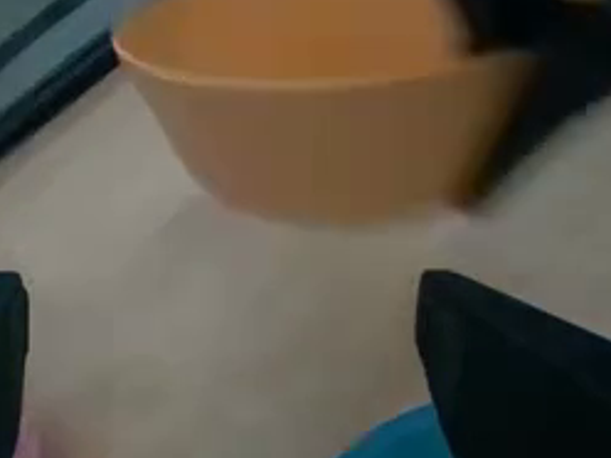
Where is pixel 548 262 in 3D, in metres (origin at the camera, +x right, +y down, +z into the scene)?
(0.117, 0.015, 0.426)

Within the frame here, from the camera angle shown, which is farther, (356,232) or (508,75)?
(356,232)

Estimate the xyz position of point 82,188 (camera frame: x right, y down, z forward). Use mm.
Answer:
(-141, -25, 491)

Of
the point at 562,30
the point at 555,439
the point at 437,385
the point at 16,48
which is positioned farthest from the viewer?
the point at 16,48

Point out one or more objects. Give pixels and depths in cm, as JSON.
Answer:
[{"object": "orange bowl", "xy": [323, 87], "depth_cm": 24.0}]

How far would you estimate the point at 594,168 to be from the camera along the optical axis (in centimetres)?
45.0

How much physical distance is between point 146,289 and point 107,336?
0.113 feet

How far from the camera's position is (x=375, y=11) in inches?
13.72

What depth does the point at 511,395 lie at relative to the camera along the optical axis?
9.1 cm

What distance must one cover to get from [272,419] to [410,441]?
10.8 cm

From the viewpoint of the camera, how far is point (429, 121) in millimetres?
256

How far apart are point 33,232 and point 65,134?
0.254 ft

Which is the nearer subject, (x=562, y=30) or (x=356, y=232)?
(x=562, y=30)

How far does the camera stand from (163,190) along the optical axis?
481 mm

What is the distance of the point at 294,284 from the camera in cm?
43.7

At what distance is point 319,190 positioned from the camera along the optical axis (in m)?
0.269

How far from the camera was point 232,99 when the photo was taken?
9.68 inches

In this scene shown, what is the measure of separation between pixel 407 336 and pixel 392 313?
1.4cm
